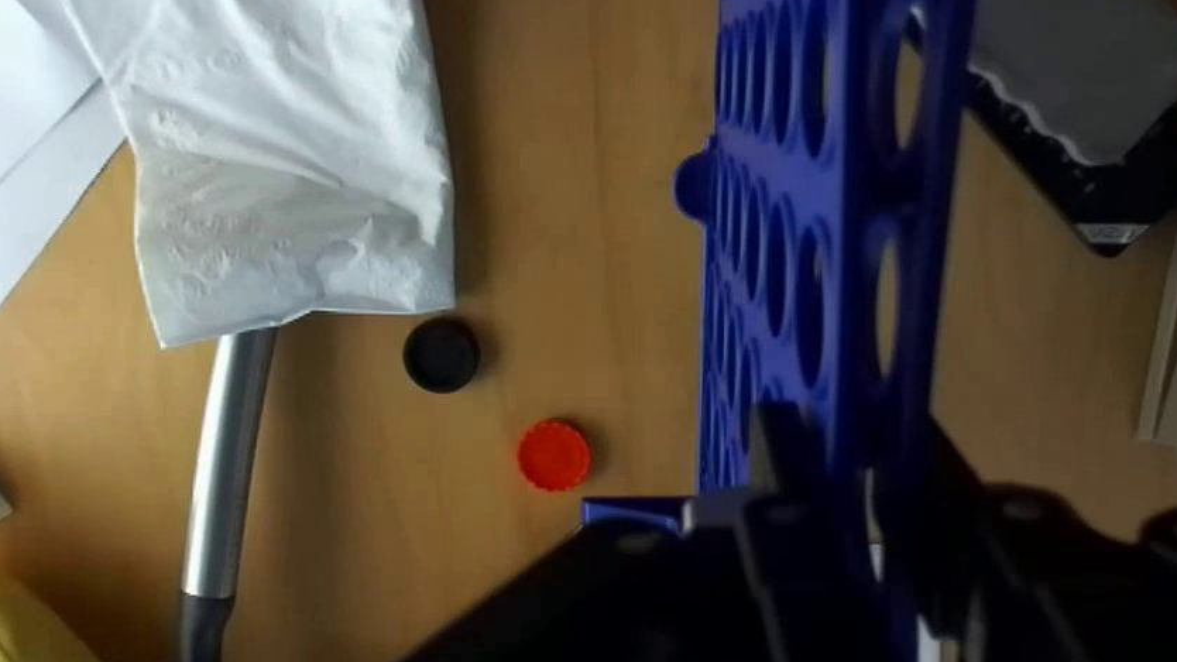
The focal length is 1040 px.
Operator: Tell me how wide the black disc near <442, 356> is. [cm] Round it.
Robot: 3
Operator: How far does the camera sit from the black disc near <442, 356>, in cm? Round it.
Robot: 42
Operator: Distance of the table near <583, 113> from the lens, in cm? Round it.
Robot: 40
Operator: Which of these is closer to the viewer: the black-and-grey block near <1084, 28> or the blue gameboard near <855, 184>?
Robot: blue gameboard
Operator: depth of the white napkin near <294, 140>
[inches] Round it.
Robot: 16
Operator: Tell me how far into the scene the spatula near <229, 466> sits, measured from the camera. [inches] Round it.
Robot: 16
